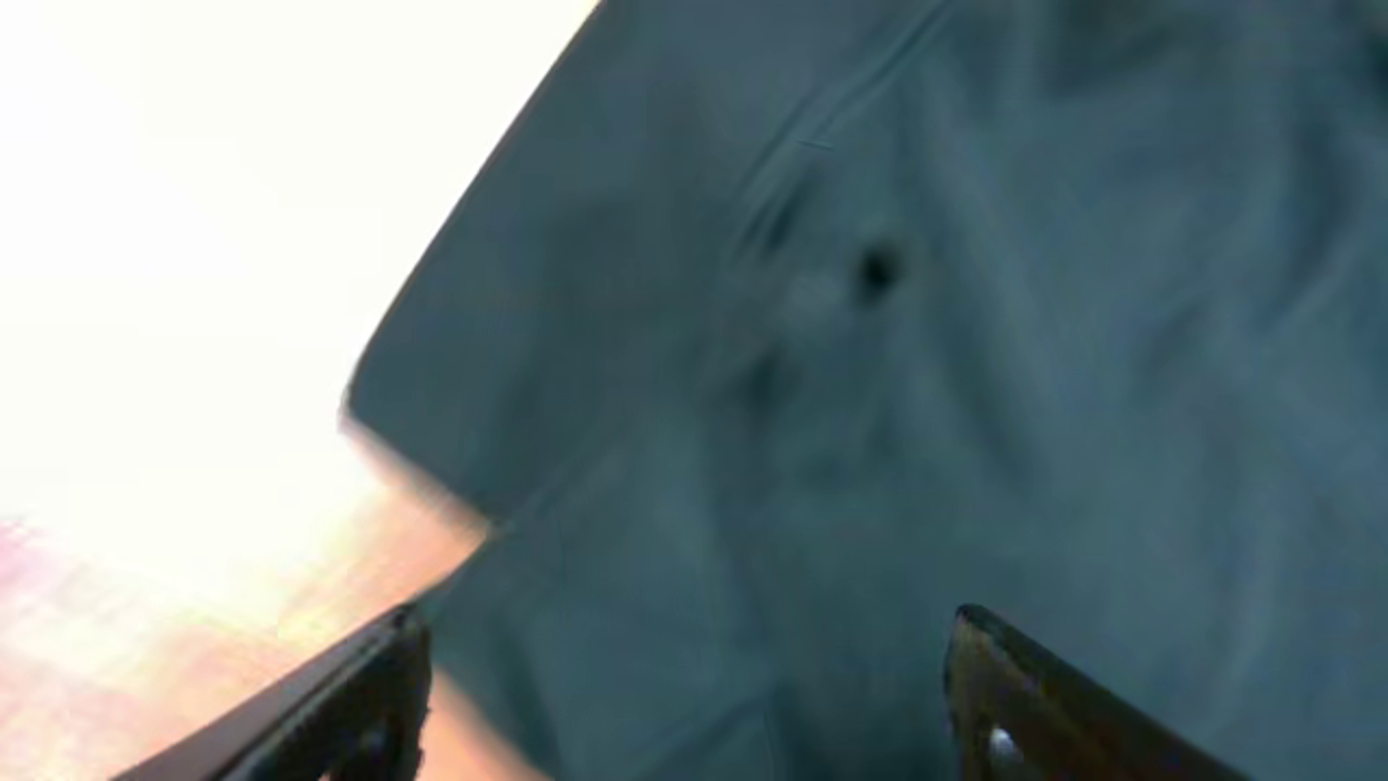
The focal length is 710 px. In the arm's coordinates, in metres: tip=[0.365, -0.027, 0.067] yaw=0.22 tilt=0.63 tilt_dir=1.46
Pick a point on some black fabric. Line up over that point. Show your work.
Black fabric: pixel (883, 333)
Where the gripper would land: (617, 571)
Offset right in the image ~ 0.073 m
Offset up in the image ~ 0.064 m
Image right, in the arm's axes = (cos(yaw), sin(yaw)) = (cos(0.22), sin(0.22)) = (0.976, 0.218)
Image up, in the arm's axes = (-sin(yaw), cos(yaw)) = (-0.218, 0.976)
Move = offset right * image right + offset up * image up = 0.073 * (0.976, 0.218) + 0.064 * (-0.218, 0.976) = (0.057, 0.078) m
New position = tip + move = (0.365, -0.027) + (0.057, 0.078) = (0.422, 0.051) m
Distance to move = sqrt(0.057**2 + 0.078**2) = 0.097 m
Lined up before moving (within 0.02 m)? 0.097 >= 0.02, so no
